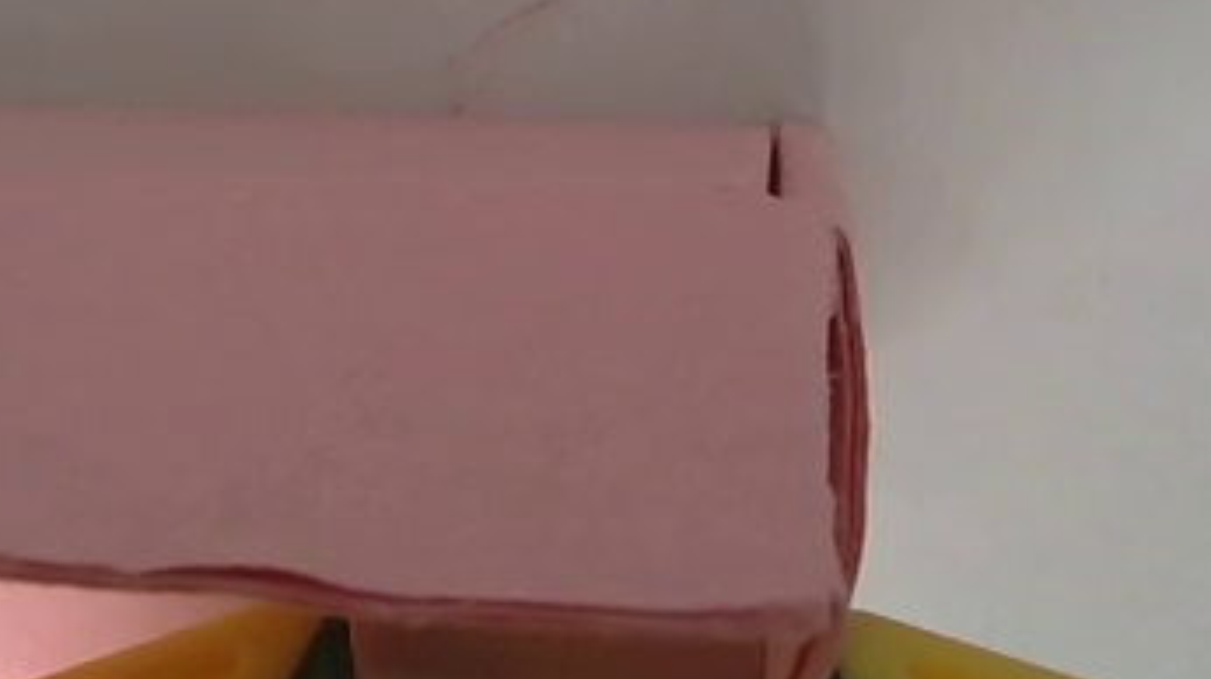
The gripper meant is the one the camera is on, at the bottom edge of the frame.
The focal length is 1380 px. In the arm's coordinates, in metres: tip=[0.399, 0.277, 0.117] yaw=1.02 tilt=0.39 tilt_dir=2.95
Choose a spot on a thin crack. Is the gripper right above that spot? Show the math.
Thin crack: at (470, 68)
Spot straight below the gripper: (573, 673)
Offset right in the picture ≈ -0.029 m
Offset up in the picture ≈ 0.040 m
Picture right, in the arm's axes = (cos(yaw), sin(yaw)) = (cos(1.02), sin(1.02)) = (0.523, 0.852)
Picture up, in the arm's axes = (-sin(yaw), cos(yaw)) = (-0.852, 0.523)
Move = offset right × picture right + offset up × picture up = -0.029 × (0.523, 0.852) + 0.040 × (-0.852, 0.523) = (-0.049, -0.004) m
Goal = tip + move = (0.399, 0.277) + (-0.049, -0.004) = (0.350, 0.273) m
Distance to move = √((-0.049)² + (-0.004)²) = 0.049 m
Lined up (within 0.02 m)? 0.049 ≥ 0.02, so no
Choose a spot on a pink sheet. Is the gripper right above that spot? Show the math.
Pink sheet: at (439, 383)
Spot straight below the gripper: (573, 673)
Offset right in the picture ≈ -0.010 m
Offset up in the picture ≈ 0.018 m
Picture right, in the arm's axes = (cos(yaw), sin(yaw)) = (cos(1.02), sin(1.02)) = (0.523, 0.852)
Picture up, in the arm's axes = (-sin(yaw), cos(yaw)) = (-0.852, 0.523)
Move = offset right × picture right + offset up × picture up = -0.010 × (0.523, 0.852) + 0.018 × (-0.852, 0.523) = (-0.021, 0.001) m
Goal = tip + move = (0.399, 0.277) + (-0.021, 0.001) = (0.378, 0.278) m
Distance to move = √((-0.021)² + 0.001²) = 0.021 m
Lined up (within 0.02 m)? 0.021 ≥ 0.02, so no
